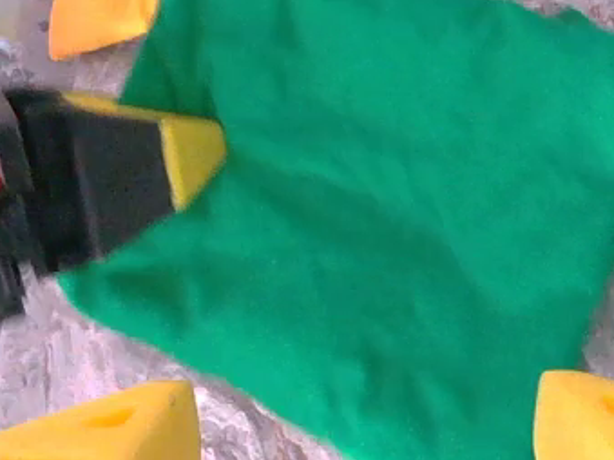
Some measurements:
(1) Depth of the green cloth at (399, 249) from the viewer?
1: 11 inches 2: 40 inches 3: 21 inches 4: 79 inches
Solution: 1
(2) Is the green cloth at (399, 249) leftwards compared to the claw?
1: No 2: Yes
Solution: 1
